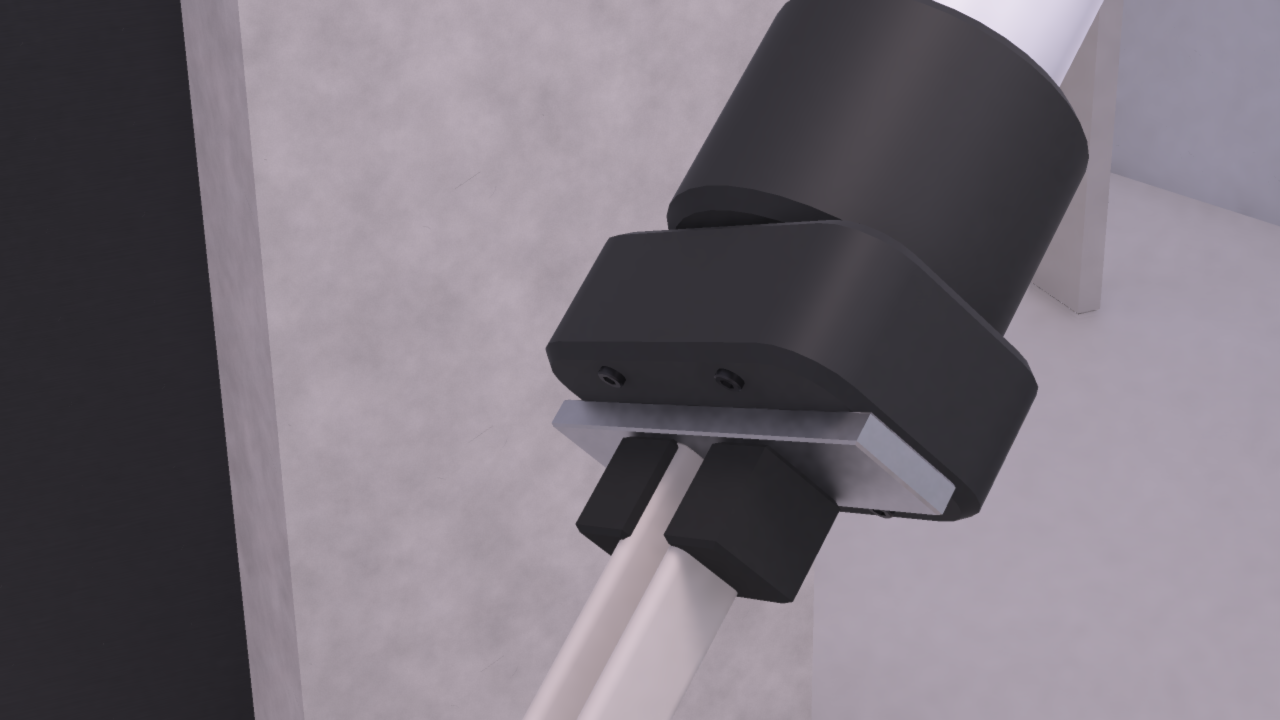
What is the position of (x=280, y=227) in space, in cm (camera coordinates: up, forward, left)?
(9.6, 170.1, 26.0)

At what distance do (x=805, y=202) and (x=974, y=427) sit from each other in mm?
46

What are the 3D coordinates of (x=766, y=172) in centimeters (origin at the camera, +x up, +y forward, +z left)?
(3.1, 39.4, -2.1)

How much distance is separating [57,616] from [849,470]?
1890mm

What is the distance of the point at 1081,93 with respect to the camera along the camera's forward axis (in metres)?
3.175

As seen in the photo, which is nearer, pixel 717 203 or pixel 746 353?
pixel 746 353

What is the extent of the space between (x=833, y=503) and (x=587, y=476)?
4.947 ft

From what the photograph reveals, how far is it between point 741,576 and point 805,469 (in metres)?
0.020

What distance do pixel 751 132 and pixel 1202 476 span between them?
255.9 centimetres

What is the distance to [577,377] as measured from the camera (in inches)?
16.66

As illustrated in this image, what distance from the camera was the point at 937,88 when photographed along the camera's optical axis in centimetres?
39.6

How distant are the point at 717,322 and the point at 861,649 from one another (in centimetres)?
218.2

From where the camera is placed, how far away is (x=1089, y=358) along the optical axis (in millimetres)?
3168

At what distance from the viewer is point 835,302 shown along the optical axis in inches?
14.55

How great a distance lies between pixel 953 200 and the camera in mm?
393

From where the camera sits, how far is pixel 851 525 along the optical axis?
2.772 metres

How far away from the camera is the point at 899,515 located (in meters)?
0.403

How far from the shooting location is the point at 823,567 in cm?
268.6

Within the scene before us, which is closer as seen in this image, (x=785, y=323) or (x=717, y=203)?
(x=785, y=323)

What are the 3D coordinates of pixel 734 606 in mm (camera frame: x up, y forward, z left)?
(-211, 2011, -81)
